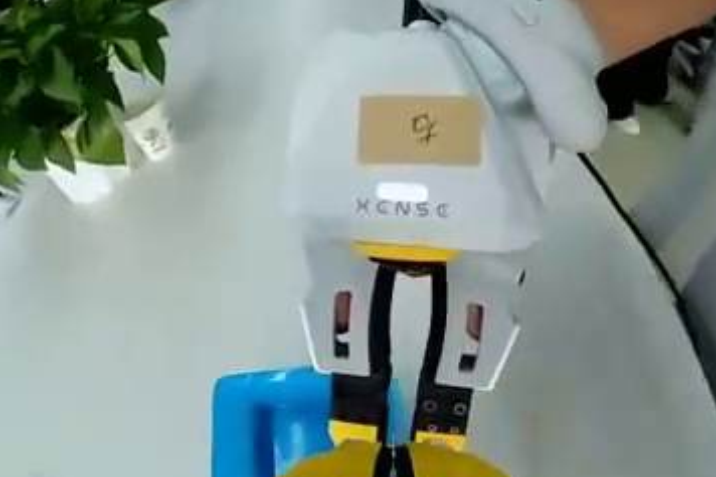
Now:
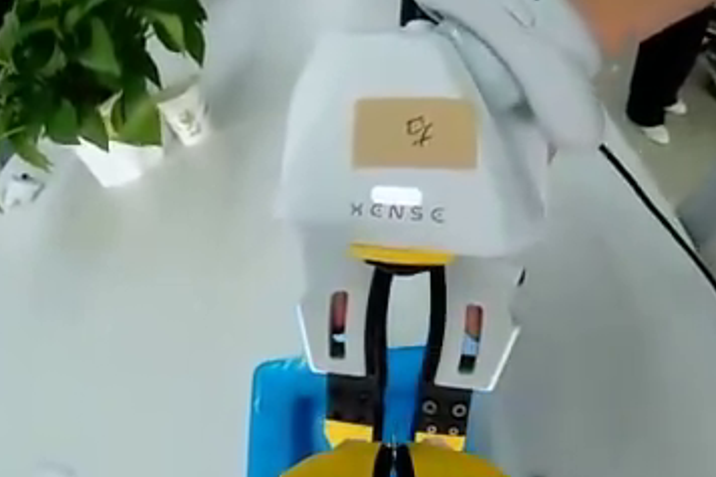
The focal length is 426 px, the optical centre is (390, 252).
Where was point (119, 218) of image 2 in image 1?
[90, 236]
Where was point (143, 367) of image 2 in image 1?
[118, 383]
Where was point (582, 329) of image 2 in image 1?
[529, 339]
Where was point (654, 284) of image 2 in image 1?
[604, 292]
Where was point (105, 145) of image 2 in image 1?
[72, 167]
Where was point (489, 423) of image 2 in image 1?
hidden
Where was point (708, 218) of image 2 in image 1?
[663, 224]
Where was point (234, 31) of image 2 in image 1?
[199, 41]
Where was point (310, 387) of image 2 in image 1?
[278, 397]
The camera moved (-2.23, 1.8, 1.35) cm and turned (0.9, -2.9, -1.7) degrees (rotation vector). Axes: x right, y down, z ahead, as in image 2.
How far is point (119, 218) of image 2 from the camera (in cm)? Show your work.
Same point in image 1: (90, 236)
Lens distortion: too large to triangulate
Depth by eye: about 45.8 cm
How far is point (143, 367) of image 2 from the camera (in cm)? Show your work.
Same point in image 1: (118, 383)
Lens distortion: too large to triangulate
Depth by eye: about 32.0 cm
